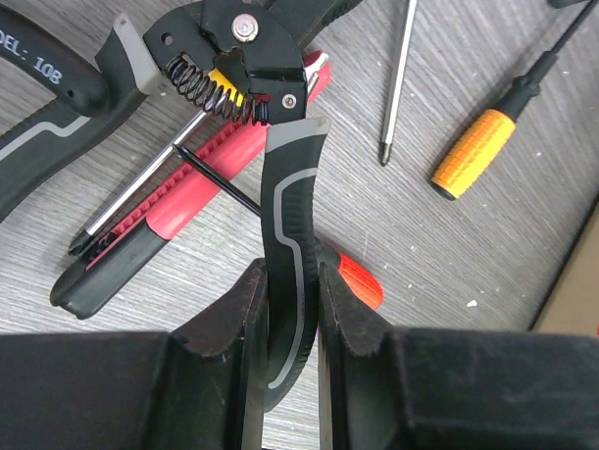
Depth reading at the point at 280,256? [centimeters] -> 12.1 centimetres
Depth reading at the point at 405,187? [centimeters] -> 23.4 centimetres
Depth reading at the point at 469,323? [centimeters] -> 33.6 centimetres
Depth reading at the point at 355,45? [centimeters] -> 18.1 centimetres
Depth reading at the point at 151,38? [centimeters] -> 11.6 centimetres
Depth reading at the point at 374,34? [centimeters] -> 18.2 centimetres
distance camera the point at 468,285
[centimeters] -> 30.9 centimetres
